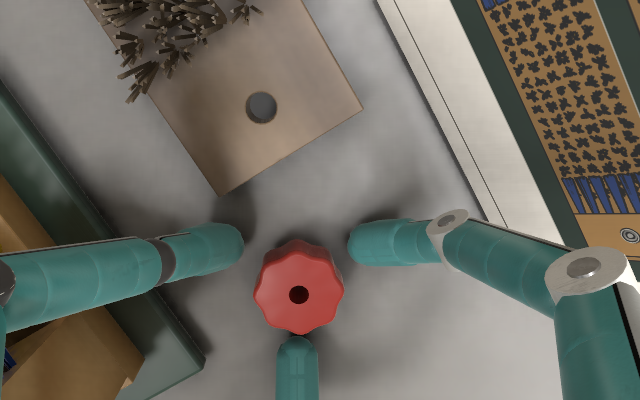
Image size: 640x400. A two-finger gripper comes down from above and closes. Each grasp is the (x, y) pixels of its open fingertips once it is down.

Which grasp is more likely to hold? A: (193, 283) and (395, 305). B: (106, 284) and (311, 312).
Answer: A

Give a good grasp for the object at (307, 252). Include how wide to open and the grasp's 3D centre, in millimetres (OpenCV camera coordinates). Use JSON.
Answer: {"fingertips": [[227, 276], [370, 275]], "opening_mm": 51, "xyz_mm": [-7, 27, 176]}

